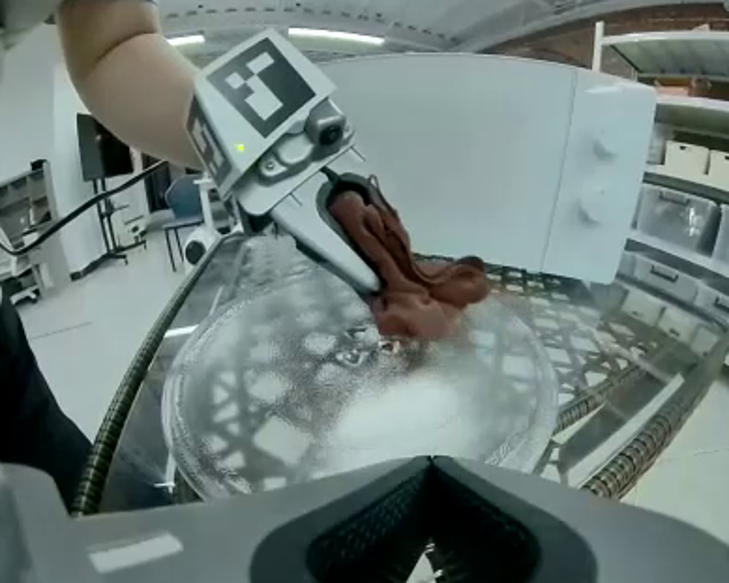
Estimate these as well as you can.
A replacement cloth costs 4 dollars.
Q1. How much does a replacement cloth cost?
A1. 4 dollars.

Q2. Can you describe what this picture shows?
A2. A gripper with a black-and-white marker on it holds a crumpled brown cloth over a round clear glass plate on a table, with a white box-shaped appliance behind.

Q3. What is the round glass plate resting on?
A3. The round glass plate is on a glass-topped table.

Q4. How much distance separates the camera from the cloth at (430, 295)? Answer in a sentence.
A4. Seen from the camera, the cloth at (430, 295) lies at a depth of 20.8 centimeters.

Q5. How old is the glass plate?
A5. Can't tell from the photo.

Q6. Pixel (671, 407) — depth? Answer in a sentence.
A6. From the viewpoint of this photo, pixel (671, 407) is 10.6 centimeters away.

